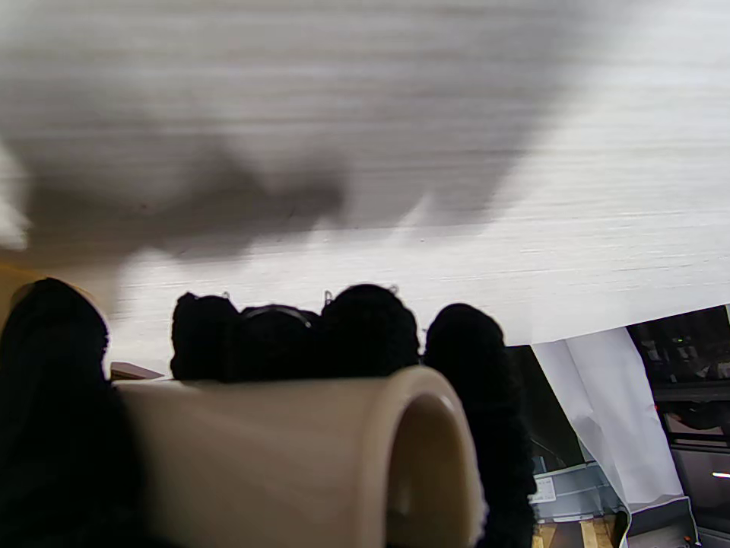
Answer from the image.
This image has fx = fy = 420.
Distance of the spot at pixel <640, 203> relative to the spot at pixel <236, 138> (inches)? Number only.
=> 4.5
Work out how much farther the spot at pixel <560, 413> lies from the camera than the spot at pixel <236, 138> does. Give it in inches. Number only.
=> 25.1
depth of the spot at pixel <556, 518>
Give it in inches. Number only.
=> 25.7
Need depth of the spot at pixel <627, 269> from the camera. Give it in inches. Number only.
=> 8.0
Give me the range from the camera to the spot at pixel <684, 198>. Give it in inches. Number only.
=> 5.0
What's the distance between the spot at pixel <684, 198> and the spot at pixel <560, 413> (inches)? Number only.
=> 26.5
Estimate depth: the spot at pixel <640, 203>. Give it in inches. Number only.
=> 4.9
